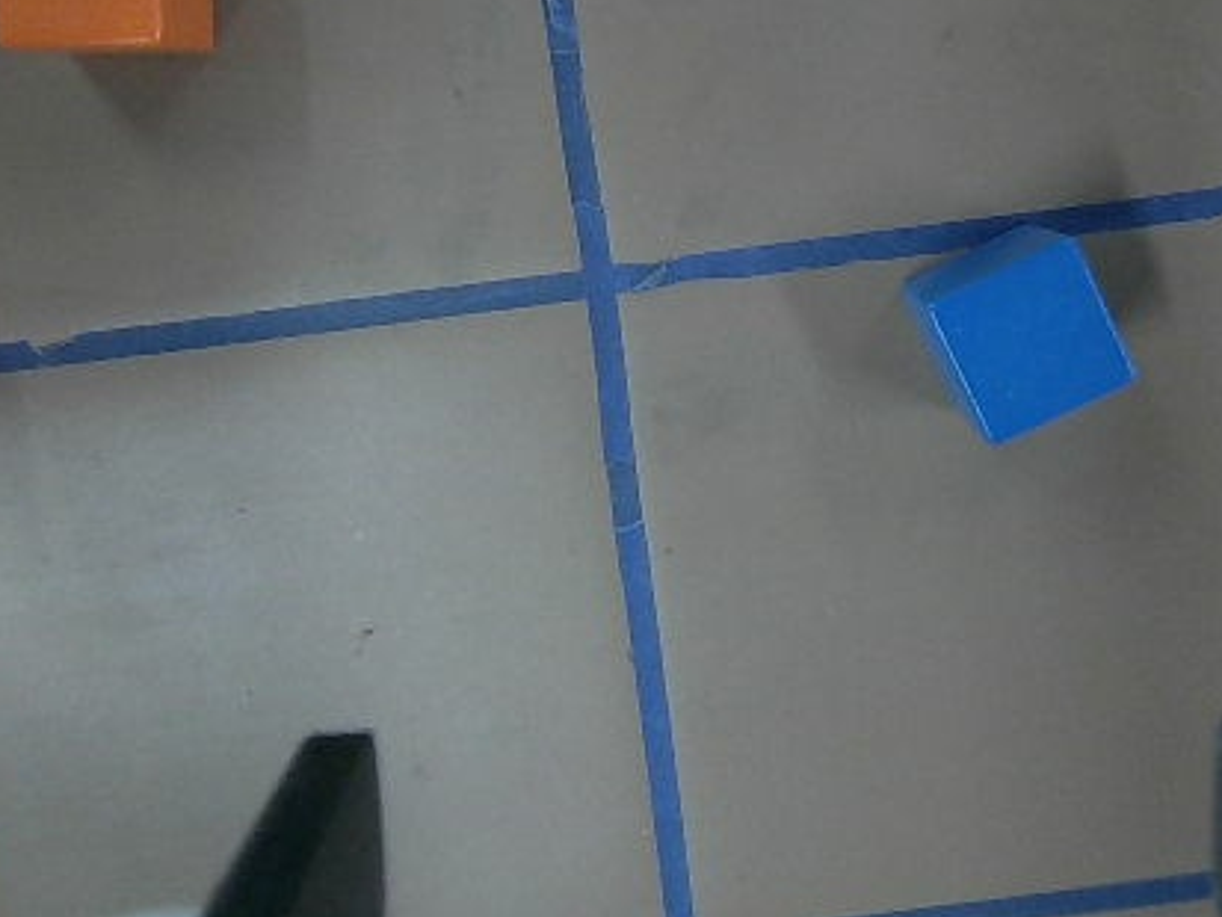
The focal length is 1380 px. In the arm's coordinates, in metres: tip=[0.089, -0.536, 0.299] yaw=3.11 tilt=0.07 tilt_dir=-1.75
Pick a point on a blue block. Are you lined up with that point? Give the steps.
Blue block: at (1019, 326)
Spot straight below the gripper: (716, 397)
Gap right in the picture ≈ 0.089 m
Gap up in the picture ≈ 0.027 m
Picture right, in the arm's axes = (cos(yaw), sin(yaw)) = (cos(3.11), sin(3.11)) = (-1.000, 0.032)
Picture up, in the arm's axes = (-sin(yaw), cos(yaw)) = (-0.032, -1.000)
Move = gap right × picture right + gap up × picture up = 0.089 × (-1.000, 0.032) + 0.027 × (-0.032, -1.000) = (-0.090, -0.024) m
Target = tip + move = (0.089, -0.536) + (-0.090, -0.024) = (-0.001, -0.560) m
Length of the move = √((-0.090)² + (-0.024)²) = 0.093 m
Lined up (within 0.02 m)? 0.093 ≥ 0.02, so no
